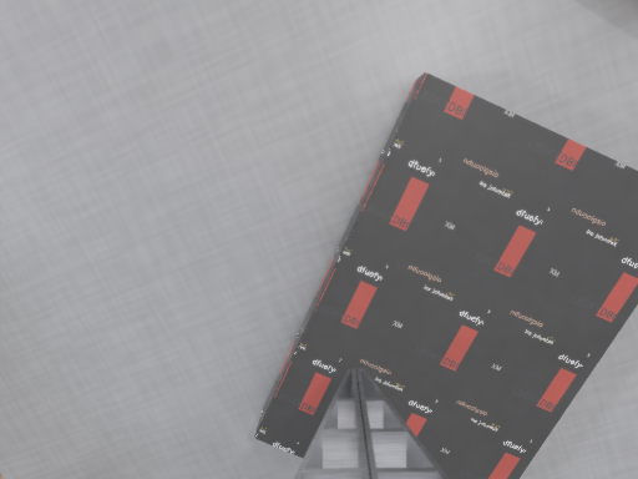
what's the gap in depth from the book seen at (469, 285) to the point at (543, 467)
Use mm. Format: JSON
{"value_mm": 48}
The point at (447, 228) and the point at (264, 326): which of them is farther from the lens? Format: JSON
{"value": "point at (264, 326)"}
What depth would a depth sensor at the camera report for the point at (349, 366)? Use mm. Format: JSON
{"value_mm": 207}
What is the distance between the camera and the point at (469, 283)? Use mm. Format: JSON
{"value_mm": 194}
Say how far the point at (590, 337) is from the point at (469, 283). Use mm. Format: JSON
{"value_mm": 64}
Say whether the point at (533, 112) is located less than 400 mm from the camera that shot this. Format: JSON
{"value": true}
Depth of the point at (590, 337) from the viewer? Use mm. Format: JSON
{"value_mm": 197}
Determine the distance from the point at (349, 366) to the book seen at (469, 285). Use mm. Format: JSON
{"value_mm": 70}
